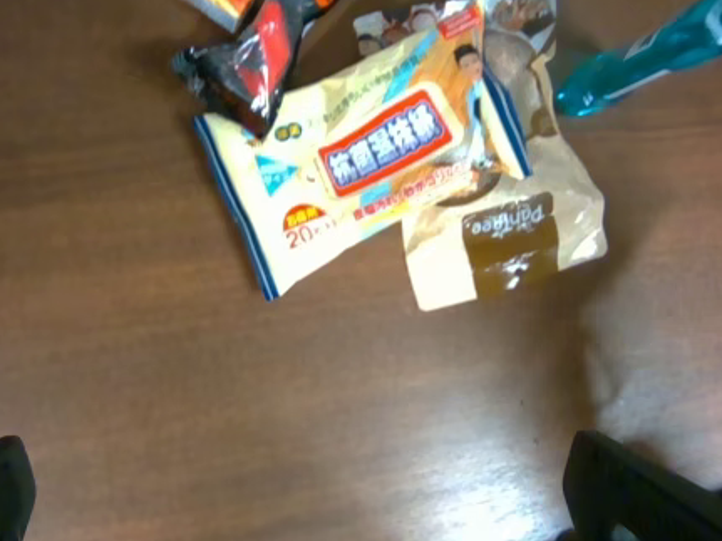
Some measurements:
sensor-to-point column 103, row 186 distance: 356 mm
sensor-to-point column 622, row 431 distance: 472 mm
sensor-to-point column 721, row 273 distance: 512 mm
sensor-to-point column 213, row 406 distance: 370 mm
